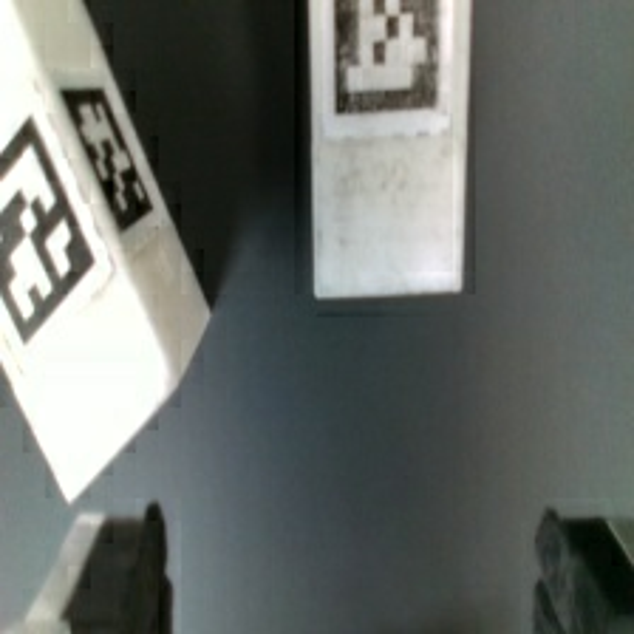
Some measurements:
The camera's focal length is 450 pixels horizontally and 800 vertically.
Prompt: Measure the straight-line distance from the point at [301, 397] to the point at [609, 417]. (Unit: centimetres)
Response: About 8.9 cm.

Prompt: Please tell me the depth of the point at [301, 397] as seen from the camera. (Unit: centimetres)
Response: Maybe 12.7 cm.

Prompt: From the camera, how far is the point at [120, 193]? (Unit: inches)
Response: Approximately 3.8 in.

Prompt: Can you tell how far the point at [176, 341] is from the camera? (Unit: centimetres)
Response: About 9.8 cm.

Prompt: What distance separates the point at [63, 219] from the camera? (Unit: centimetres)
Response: It's 8.7 cm away.

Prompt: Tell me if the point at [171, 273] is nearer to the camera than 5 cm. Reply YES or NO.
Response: NO.

